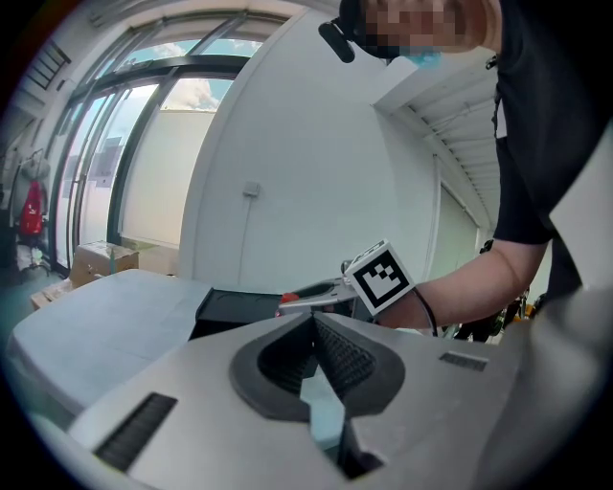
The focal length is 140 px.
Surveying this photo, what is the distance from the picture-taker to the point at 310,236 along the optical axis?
986 mm

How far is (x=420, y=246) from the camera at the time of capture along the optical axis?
56.71 inches

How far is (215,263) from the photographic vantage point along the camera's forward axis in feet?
2.636

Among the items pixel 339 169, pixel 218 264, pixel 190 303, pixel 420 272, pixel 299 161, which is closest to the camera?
pixel 190 303

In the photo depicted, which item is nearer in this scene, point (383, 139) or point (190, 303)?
point (190, 303)

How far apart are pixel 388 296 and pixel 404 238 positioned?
147.5 centimetres

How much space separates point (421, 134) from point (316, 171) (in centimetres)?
162.5

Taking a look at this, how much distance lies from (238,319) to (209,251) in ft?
2.224

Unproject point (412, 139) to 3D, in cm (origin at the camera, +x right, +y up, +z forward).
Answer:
(123.7, 124.2, 126.9)

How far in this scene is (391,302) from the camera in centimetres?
15.4

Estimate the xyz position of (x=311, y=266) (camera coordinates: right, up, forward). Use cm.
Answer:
(2.6, -16.3, 101.2)

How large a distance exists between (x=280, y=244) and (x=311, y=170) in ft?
1.809

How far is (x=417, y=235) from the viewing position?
4.594 ft

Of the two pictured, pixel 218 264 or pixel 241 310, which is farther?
pixel 218 264

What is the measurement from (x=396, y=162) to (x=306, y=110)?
0.961 metres

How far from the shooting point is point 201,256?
770mm

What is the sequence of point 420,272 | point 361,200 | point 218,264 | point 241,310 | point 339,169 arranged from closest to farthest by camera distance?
point 241,310 < point 218,264 < point 339,169 < point 361,200 < point 420,272

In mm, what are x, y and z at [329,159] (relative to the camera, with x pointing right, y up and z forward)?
(161, 623, 971)

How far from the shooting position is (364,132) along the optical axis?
3.426 feet

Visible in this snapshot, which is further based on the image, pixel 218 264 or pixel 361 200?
pixel 361 200

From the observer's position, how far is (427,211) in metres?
1.448

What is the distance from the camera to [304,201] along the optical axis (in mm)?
944

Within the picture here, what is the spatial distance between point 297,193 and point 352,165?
52.9 centimetres
